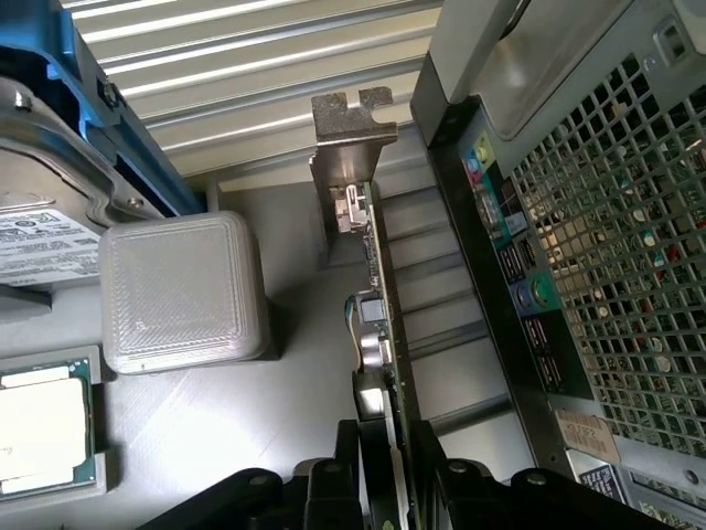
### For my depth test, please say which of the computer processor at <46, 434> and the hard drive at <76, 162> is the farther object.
The computer processor.

